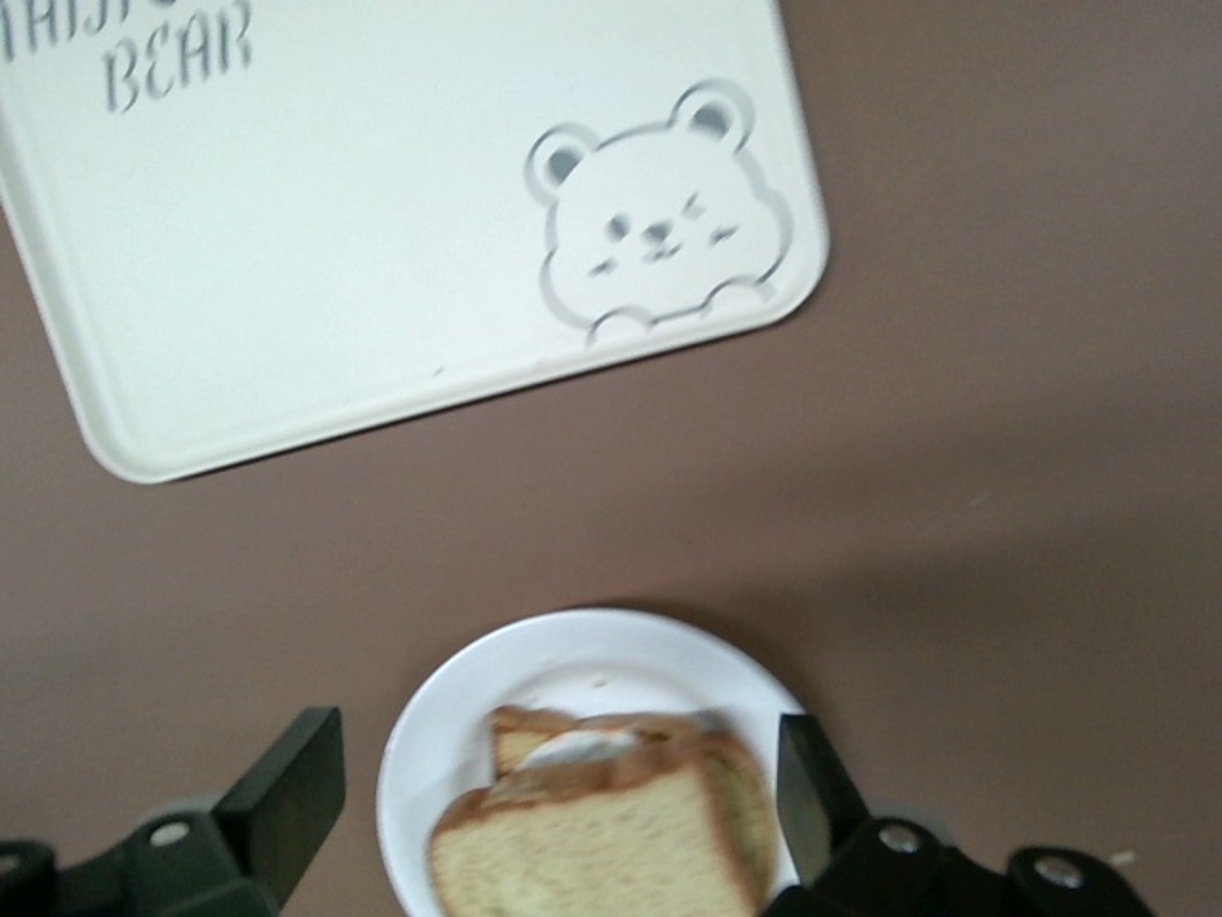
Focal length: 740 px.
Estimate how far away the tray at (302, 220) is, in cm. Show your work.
Physical size ≈ 40.4 cm
Edges: (18, 241), (827, 241)
Size in pixels = 827 - 18 = 809 px
Distance from the camera = focal length · physical size / size in pixels = 740 · 40.4 / 809 = 37.0 cm
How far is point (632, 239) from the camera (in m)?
0.342
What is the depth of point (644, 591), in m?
0.368
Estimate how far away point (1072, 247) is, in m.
0.327
